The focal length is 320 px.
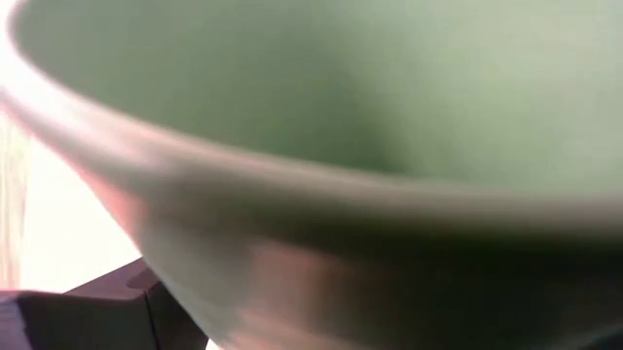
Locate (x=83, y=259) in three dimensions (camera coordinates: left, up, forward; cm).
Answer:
(11.3, -4.0, 15.4)

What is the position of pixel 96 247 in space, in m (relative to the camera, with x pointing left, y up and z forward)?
(0.111, -0.036, 0.159)

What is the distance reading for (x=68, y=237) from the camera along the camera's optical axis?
0.16 meters

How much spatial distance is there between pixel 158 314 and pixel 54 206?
0.543ft

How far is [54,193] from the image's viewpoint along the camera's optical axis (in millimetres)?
183

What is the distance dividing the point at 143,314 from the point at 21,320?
0.02 meters

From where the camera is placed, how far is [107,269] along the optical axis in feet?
0.49

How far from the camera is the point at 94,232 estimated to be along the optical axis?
6.54 inches

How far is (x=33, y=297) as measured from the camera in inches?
1.41

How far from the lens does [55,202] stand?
0.18 meters

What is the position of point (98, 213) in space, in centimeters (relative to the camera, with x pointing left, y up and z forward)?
(12.1, -2.0, 17.7)

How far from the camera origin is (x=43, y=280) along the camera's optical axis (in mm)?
142

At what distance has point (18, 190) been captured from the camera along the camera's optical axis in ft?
0.60

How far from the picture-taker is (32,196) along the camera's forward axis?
0.588 ft

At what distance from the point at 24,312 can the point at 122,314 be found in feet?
0.06
